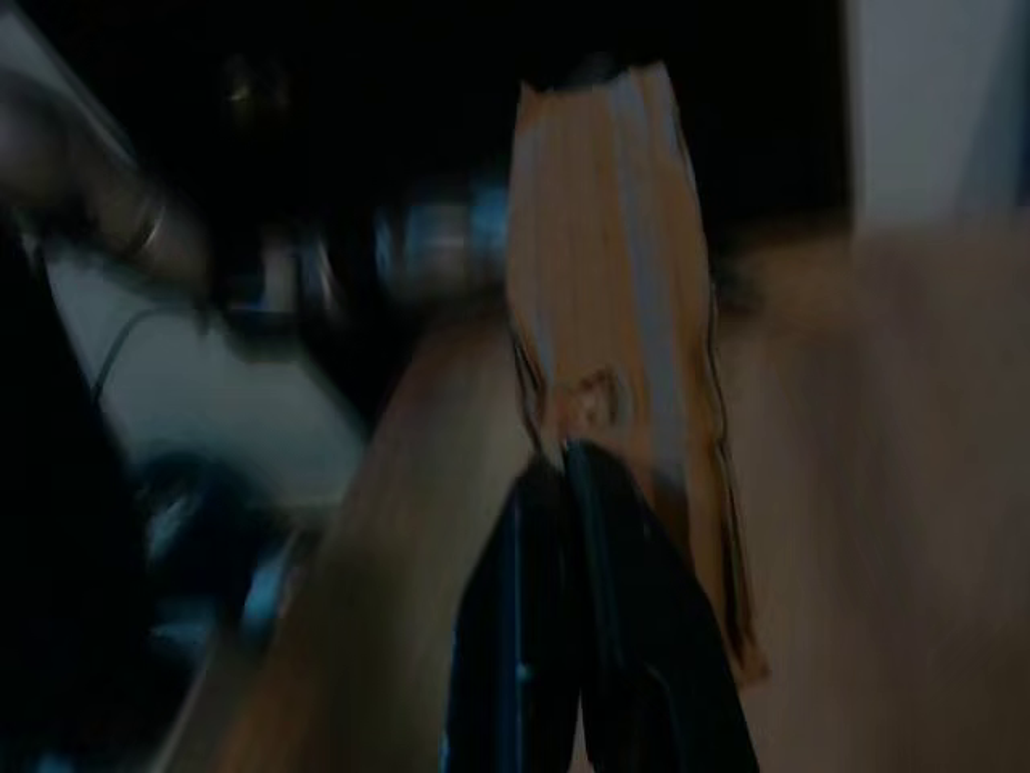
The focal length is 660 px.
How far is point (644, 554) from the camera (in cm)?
7.7
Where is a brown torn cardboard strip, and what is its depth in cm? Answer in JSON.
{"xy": [609, 285], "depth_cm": 13.5}
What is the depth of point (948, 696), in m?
0.211
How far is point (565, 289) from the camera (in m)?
0.137
